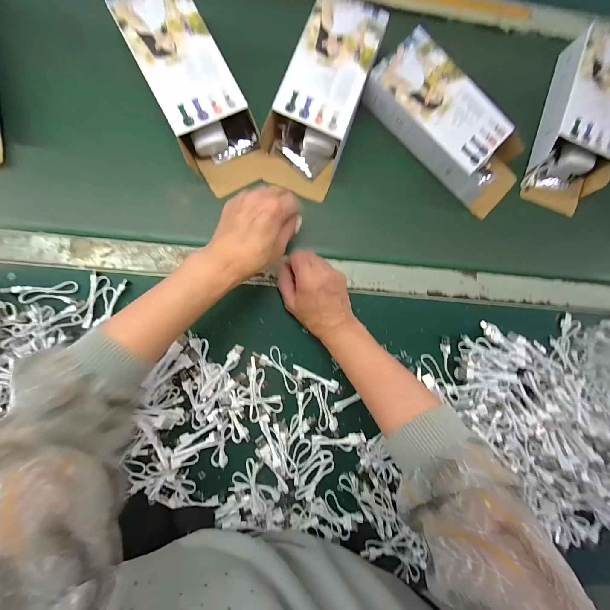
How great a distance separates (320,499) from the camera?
365 mm

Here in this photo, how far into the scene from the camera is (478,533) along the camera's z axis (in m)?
0.20

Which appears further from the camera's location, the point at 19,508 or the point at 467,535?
the point at 467,535

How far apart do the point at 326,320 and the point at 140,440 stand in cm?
27.0

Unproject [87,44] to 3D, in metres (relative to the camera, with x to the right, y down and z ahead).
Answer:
(-0.323, -0.387, 0.420)

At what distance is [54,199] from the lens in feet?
1.41

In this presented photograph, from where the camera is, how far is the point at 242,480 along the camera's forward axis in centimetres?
36.0

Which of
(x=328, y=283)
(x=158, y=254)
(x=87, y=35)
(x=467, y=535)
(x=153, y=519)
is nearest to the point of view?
(x=467, y=535)

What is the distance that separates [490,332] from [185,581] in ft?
1.40

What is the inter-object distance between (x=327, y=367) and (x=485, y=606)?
0.25 m

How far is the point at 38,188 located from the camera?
410mm

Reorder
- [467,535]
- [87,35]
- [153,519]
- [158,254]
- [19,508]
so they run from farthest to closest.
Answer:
1. [153,519]
2. [87,35]
3. [158,254]
4. [467,535]
5. [19,508]

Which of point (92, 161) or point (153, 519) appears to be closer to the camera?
point (92, 161)

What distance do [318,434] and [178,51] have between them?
514 millimetres

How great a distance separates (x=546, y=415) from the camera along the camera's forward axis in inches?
13.57

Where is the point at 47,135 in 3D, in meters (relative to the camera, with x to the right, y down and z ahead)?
(-0.369, -0.243, 0.404)

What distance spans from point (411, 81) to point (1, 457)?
22.40 inches

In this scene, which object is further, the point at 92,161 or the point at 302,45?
the point at 92,161

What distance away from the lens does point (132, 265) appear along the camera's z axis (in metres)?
0.37

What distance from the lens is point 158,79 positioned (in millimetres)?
343

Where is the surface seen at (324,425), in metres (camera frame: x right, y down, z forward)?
(0.026, 0.159, 0.374)

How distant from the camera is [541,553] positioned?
17.9cm

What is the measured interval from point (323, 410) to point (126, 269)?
32.0cm
